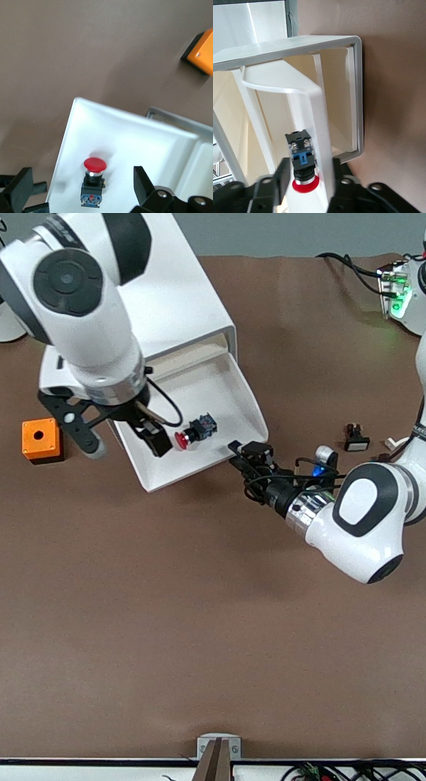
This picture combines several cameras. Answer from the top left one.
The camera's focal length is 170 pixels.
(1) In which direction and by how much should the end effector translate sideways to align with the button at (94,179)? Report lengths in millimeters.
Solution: Roughly 12 millimeters to the right for the button at (94,179).
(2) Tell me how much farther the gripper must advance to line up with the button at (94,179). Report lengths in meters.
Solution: Estimated 0.105 meters.
